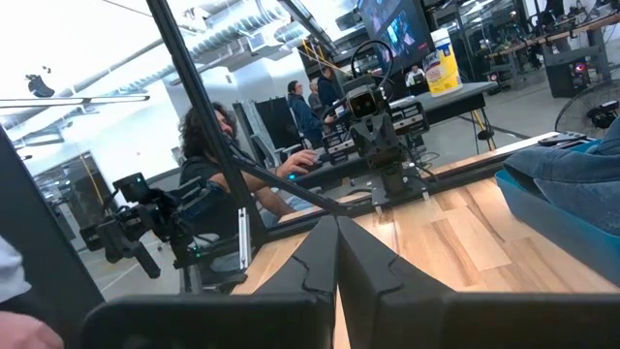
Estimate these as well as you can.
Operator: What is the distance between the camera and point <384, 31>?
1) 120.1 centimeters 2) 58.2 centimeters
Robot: 1)
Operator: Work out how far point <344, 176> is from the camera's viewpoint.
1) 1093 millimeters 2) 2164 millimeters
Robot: 1)
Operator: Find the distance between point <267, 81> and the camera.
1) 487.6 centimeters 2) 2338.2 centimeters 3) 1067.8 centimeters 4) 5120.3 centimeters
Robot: 1)
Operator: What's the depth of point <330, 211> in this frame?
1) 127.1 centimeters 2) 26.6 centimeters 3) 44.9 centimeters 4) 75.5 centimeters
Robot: 4)
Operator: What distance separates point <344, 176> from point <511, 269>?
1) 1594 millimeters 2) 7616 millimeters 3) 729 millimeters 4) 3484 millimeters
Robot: 3)
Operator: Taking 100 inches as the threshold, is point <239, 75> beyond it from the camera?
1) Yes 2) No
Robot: 1)
